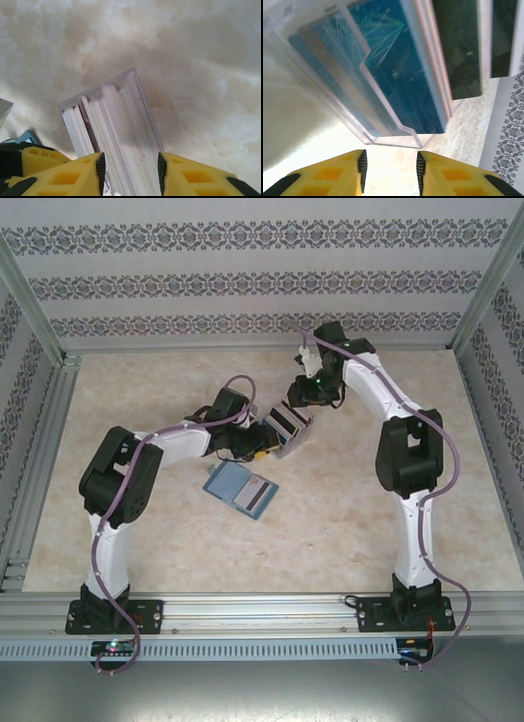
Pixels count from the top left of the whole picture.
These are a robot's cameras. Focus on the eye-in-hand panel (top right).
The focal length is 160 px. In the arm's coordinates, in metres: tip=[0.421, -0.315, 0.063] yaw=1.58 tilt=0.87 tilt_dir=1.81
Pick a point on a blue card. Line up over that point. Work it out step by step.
Blue card: pixel (397, 74)
Where the gripper would land: (350, 134)
Error right in the picture ~ -0.004 m
Error up in the picture ~ 0.050 m
Picture right, in the arm's axes = (cos(yaw), sin(yaw)) = (cos(1.58), sin(1.58)) = (-0.009, 1.000)
Picture up, in the arm's axes = (-sin(yaw), cos(yaw)) = (-1.000, -0.009)
Move = error right * picture right + error up * picture up = -0.004 * (-0.009, 1.000) + 0.050 * (-1.000, -0.009) = (-0.050, -0.004) m
New position = tip + move = (0.421, -0.315) + (-0.050, -0.004) = (0.371, -0.319) m
Length of the move = sqrt((-0.050)**2 + (-0.004)**2) = 0.050 m
Lined up to begin with (within 0.02 m)? 0.050 >= 0.02, so no
